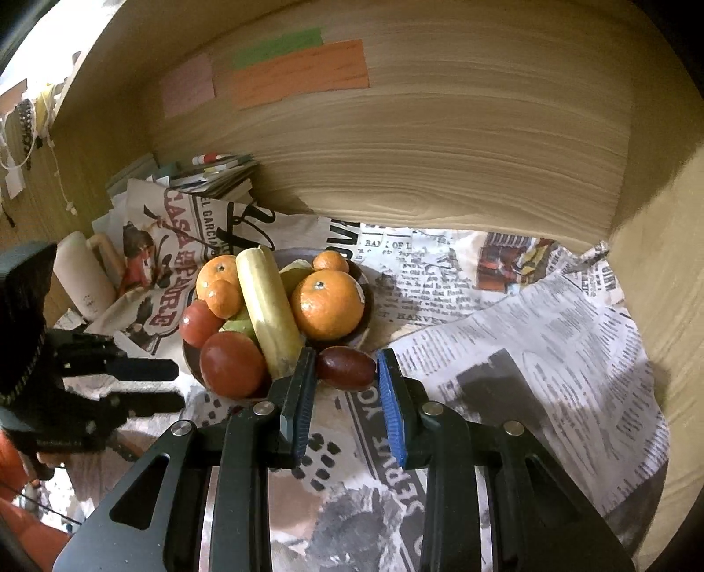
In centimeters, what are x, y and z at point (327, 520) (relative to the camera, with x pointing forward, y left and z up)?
(12.4, 1.1, -14.3)

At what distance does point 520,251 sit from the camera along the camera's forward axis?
0.289 metres

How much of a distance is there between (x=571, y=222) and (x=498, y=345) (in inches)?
7.68

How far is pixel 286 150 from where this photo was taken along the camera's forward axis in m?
0.335

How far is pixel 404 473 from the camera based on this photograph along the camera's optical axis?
14.7 cm

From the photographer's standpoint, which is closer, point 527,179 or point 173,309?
point 527,179

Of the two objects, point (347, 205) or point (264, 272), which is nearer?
point (264, 272)

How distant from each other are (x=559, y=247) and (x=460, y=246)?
0.138m

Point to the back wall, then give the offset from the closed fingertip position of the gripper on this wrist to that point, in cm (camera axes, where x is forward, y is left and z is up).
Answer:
(418, 154), offset (14.8, -8.4, 19.5)

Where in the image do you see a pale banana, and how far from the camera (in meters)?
[266, 308], 0.194 meters

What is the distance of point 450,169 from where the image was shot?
0.274 m

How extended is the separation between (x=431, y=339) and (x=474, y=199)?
182 mm

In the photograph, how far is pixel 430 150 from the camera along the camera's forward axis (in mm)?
269

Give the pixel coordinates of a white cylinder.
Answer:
(83, 276)

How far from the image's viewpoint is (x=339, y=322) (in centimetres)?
20.9

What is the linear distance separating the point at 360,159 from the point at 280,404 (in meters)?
0.306

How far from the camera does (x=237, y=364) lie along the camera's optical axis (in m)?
0.167

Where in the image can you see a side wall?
(660,263)

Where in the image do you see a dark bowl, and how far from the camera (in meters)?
(367, 308), 0.239 meters

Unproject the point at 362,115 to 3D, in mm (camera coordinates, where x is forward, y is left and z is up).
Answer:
(269, -21, 206)

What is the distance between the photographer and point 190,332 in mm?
213

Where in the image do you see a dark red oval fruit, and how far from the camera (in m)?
(346, 367), 0.113 m
